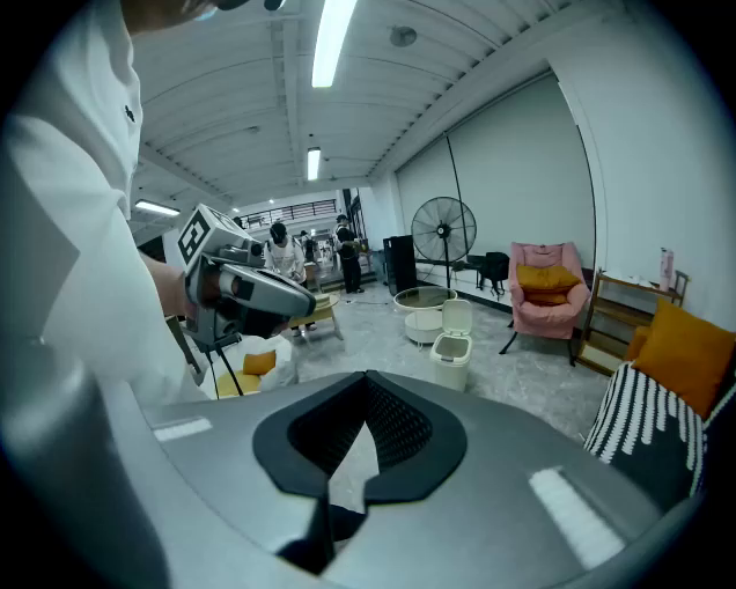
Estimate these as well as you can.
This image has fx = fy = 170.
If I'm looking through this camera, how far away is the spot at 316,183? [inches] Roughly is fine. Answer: 158
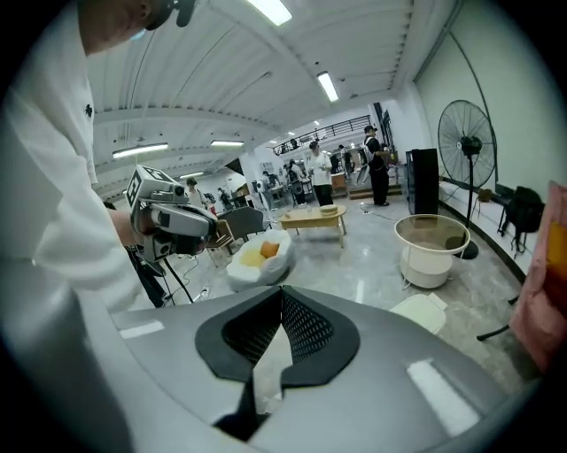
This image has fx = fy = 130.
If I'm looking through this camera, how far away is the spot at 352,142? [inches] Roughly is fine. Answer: 184
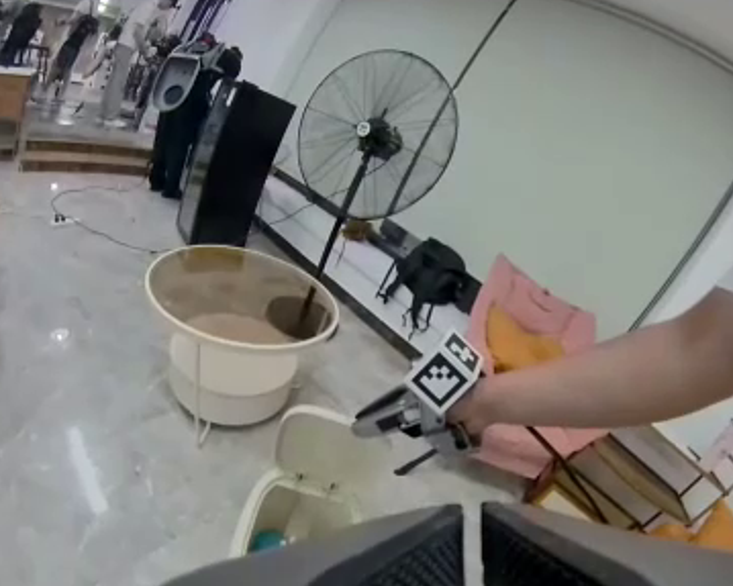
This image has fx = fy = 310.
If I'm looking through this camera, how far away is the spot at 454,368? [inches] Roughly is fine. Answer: 13
